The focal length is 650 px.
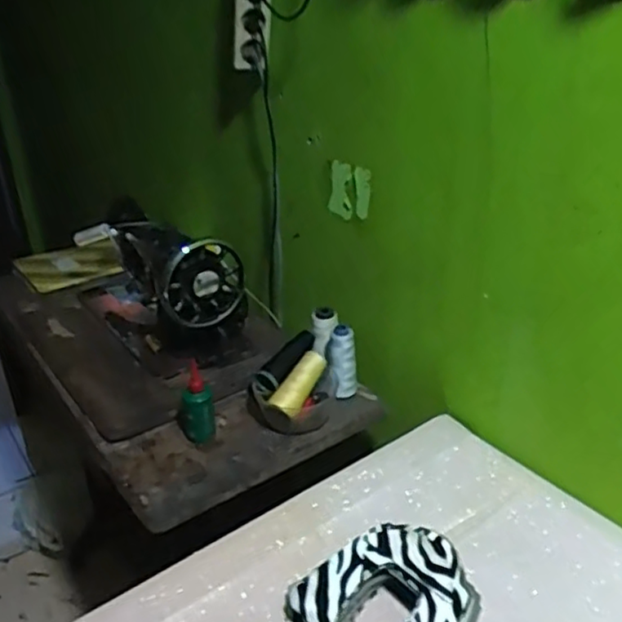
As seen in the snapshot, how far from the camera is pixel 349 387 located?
0.99 metres

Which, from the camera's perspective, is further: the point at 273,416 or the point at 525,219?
the point at 273,416

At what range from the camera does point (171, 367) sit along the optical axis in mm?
1048

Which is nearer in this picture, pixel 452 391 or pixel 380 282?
pixel 452 391

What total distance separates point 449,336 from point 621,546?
1.019 feet

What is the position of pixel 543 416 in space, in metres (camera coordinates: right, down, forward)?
(0.287, 0.131, 0.806)

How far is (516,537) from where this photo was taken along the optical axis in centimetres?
73.8

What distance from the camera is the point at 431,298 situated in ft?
2.94

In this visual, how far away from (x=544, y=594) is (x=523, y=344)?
0.27 meters

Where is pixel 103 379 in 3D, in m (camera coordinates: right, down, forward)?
(-0.340, 0.113, 1.066)

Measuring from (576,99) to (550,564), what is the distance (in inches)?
18.96

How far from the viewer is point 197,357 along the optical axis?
41.80 inches

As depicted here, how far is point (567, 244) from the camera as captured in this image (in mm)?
698

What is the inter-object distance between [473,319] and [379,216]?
0.28 meters

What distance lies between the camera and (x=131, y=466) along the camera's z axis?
0.88m

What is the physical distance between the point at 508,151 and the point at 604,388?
28.1 cm

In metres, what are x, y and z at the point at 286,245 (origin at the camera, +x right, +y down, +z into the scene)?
(-0.043, -0.115, 1.138)

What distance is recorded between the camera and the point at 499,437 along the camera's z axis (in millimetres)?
870

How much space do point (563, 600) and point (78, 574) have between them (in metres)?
1.29

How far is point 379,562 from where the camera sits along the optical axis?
65.5 cm

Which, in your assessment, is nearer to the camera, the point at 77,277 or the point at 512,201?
the point at 512,201

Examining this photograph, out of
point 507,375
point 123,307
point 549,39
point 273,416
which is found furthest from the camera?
point 123,307

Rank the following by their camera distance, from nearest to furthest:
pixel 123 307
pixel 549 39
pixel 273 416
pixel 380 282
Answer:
pixel 549 39 → pixel 273 416 → pixel 380 282 → pixel 123 307
